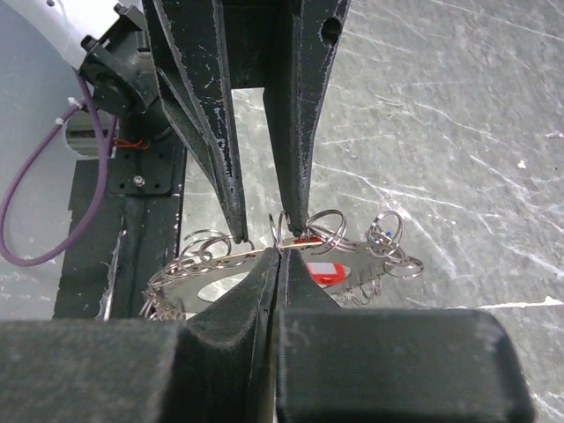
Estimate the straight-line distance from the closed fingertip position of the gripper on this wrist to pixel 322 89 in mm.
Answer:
66

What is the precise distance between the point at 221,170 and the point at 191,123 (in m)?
0.037

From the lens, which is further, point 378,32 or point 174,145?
point 378,32

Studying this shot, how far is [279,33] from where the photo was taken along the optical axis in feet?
0.487

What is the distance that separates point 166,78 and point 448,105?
1.510ft

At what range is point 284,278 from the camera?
0.353 ft

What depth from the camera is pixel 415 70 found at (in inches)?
21.34

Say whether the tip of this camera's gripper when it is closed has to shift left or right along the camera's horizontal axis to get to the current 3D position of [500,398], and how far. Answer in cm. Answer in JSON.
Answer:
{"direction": "right", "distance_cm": 1.6}

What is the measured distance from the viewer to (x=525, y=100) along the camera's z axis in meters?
0.527

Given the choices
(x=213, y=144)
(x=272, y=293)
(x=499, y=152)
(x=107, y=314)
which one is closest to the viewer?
(x=272, y=293)

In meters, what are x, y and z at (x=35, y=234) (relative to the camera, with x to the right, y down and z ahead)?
(-0.272, 0.026, 0.432)

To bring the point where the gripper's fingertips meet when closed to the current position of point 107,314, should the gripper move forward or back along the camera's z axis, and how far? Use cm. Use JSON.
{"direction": "forward", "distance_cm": 25.0}

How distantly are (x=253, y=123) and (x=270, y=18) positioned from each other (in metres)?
0.349

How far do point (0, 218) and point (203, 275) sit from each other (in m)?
0.381

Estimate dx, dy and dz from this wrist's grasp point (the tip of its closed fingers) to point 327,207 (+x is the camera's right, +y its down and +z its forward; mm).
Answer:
(54, -23, 307)

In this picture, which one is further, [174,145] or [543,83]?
[543,83]

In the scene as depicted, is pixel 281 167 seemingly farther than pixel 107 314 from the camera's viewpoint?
No

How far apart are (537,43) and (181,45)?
0.655 metres

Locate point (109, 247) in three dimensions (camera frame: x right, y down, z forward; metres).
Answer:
(-0.189, 0.039, 0.427)

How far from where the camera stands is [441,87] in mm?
532

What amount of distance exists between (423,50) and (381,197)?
259 millimetres

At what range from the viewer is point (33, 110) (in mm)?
495

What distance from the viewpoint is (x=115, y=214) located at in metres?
0.442

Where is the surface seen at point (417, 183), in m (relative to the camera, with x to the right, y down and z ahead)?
(0.170, -0.035, 0.471)

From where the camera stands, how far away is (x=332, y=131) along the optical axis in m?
0.497

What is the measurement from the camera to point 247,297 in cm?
9.4

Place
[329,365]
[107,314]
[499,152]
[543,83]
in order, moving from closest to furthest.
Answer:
1. [329,365]
2. [107,314]
3. [499,152]
4. [543,83]
